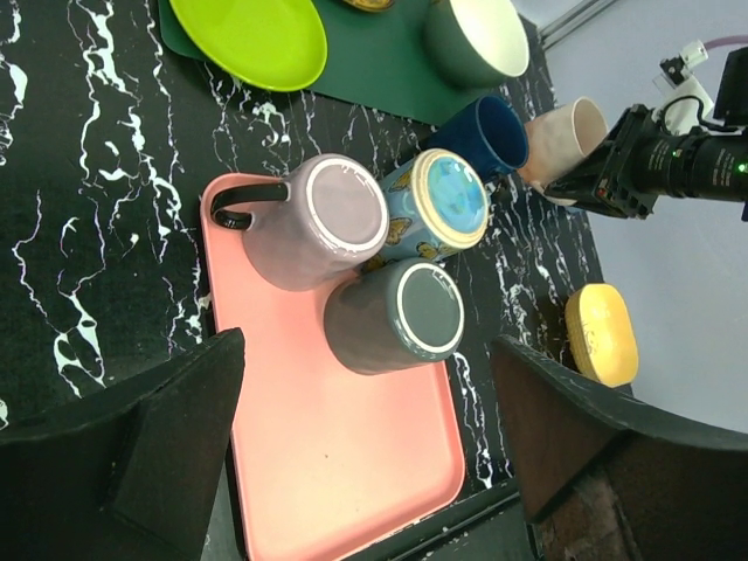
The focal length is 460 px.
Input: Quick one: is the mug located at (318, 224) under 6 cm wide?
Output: no
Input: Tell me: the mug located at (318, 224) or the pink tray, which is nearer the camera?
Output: Pretty sure it's the mug.
